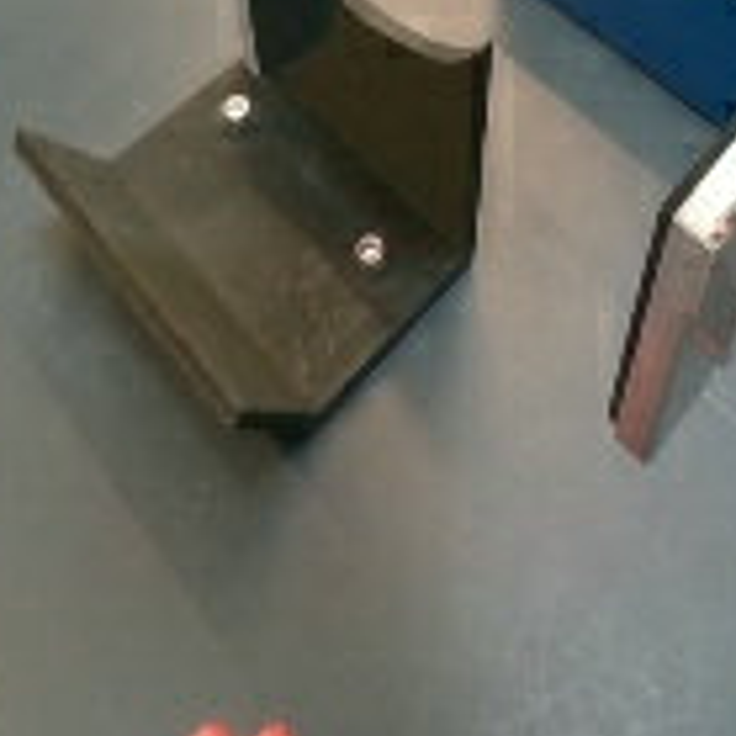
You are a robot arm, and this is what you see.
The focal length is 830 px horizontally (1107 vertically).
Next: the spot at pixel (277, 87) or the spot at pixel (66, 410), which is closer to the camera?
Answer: the spot at pixel (66, 410)
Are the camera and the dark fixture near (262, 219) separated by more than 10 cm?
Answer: yes
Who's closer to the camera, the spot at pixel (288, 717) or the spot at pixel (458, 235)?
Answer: I'd say the spot at pixel (288, 717).
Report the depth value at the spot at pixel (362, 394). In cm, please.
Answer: The spot at pixel (362, 394) sits about 27.9 cm away.
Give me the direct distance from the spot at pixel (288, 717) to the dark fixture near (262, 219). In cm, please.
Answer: Approximately 13.5 cm.
